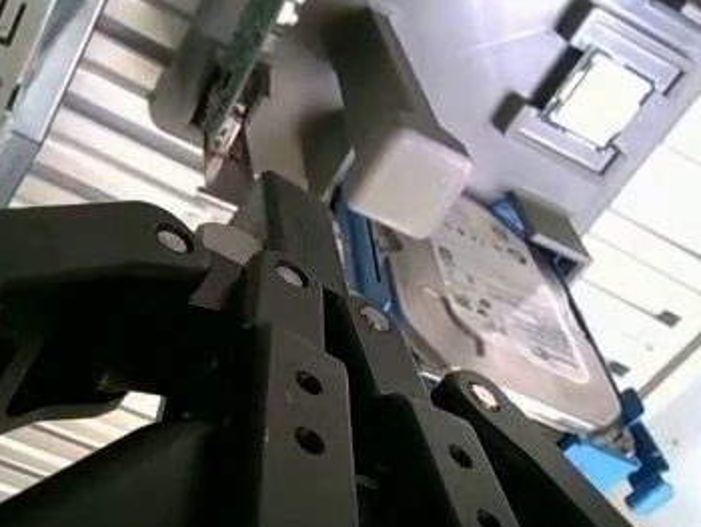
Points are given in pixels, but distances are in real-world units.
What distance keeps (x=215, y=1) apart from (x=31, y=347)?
0.262 meters

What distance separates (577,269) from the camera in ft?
1.213

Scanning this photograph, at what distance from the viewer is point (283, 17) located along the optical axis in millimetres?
261

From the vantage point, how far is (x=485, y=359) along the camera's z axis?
0.891ft

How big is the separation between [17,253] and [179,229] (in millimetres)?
33

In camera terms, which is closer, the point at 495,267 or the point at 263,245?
the point at 263,245

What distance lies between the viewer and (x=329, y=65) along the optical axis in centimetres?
34.4

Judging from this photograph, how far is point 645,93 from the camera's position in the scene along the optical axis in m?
0.354

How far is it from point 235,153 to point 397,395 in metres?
0.194

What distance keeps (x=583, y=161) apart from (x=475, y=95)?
0.059 m

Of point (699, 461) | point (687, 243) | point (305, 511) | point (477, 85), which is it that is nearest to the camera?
point (305, 511)

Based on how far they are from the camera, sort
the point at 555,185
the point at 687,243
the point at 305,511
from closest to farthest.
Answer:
the point at 305,511
the point at 555,185
the point at 687,243

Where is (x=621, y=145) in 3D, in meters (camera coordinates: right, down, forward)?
(0.122, -0.054, 0.376)

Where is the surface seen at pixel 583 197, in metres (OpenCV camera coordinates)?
(0.110, -0.032, 0.392)

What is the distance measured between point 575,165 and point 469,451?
301 millimetres

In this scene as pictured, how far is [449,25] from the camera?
340 mm

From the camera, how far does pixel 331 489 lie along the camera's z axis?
0.253ft

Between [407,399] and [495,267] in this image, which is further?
[495,267]

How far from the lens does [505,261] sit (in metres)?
0.343

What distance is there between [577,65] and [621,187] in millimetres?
74

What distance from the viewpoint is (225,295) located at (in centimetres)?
11.2

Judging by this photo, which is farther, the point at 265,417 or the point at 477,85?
the point at 477,85

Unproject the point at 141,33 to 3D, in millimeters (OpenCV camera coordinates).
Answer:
(-91, -100, 334)
